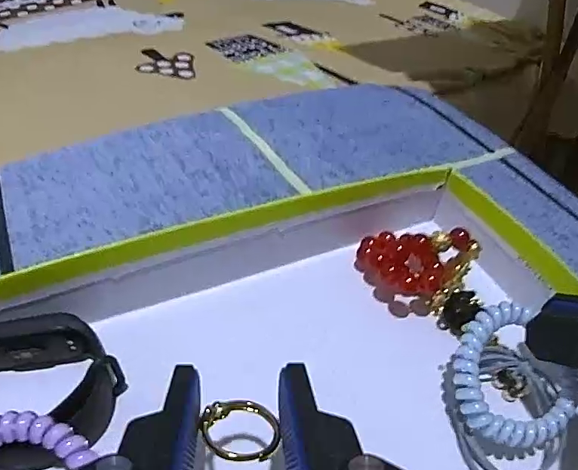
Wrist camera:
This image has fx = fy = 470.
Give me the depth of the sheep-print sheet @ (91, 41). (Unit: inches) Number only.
24.9
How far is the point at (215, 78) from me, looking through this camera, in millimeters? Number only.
527
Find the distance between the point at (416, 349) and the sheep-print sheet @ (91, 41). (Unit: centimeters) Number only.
67.4
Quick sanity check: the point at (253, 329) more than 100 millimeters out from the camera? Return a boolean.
true
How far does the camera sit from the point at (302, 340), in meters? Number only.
0.174
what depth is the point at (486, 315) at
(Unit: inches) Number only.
6.4
